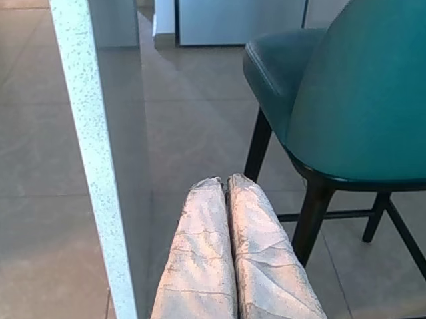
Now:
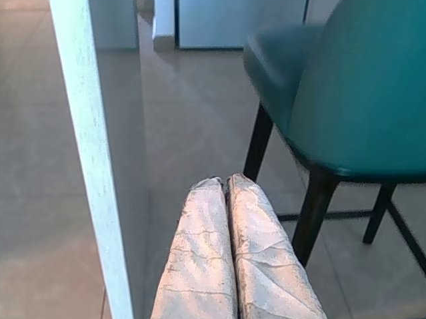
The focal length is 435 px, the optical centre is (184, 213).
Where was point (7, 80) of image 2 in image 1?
[9, 80]
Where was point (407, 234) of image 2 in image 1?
[405, 234]
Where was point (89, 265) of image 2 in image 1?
[93, 265]
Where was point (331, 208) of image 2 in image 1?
[329, 210]
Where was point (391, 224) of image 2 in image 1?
[390, 224]
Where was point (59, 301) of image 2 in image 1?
[64, 301]
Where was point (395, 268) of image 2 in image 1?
[393, 265]
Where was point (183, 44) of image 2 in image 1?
[183, 42]
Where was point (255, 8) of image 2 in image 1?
[255, 5]
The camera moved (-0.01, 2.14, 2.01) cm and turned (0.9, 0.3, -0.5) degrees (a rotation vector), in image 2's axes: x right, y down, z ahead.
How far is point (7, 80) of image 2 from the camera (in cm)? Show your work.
Same point in image 1: (9, 80)
Lens distortion: small
Without the rotation = (9, 80) rotated by (-0.9, -0.3, 0.5) degrees = (8, 86)
Shift in y = 86 - 80 = 6 px, too small to triangulate
Depth by eye ≈ 199.7 cm
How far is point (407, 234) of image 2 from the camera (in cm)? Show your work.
Same point in image 1: (405, 234)
Lens distortion: small
Without the rotation = (405, 234) rotated by (-0.9, -0.3, 0.5) degrees = (402, 243)
Shift in y = 243 - 234 = 9 px, too small to triangulate
Depth by eye ≈ 101.6 cm
